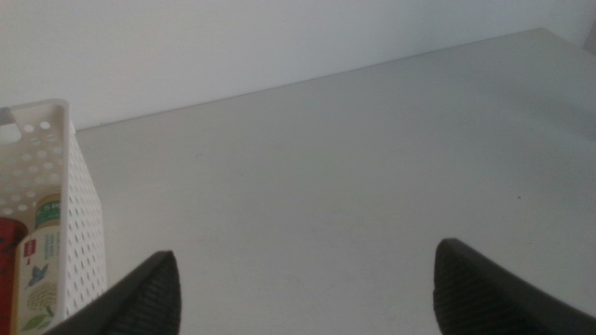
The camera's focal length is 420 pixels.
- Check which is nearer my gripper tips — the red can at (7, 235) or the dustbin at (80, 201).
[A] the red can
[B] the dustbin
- B
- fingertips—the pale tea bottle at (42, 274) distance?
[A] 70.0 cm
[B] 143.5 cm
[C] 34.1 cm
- C
